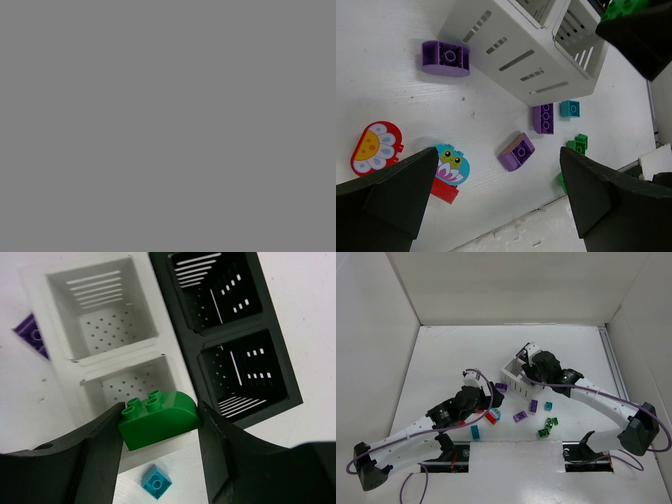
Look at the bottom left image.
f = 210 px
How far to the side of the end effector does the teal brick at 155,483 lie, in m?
left: 0.015 metres

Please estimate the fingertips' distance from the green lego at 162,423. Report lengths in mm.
~29 millimetres

